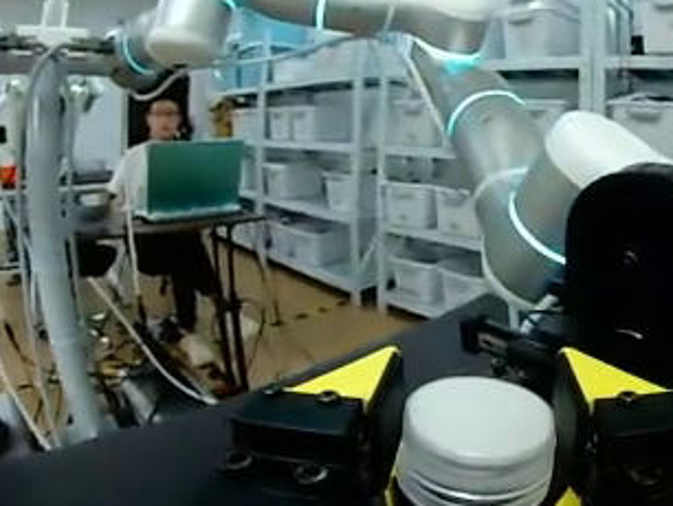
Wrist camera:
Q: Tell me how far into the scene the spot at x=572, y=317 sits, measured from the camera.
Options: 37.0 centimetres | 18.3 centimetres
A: 18.3 centimetres
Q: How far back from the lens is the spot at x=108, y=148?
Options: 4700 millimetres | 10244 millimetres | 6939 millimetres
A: 4700 millimetres
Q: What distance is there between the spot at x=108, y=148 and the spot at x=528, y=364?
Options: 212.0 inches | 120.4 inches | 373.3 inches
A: 212.0 inches
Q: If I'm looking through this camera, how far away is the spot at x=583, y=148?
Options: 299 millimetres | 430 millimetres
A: 299 millimetres
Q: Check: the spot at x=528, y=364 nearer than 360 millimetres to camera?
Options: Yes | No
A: Yes
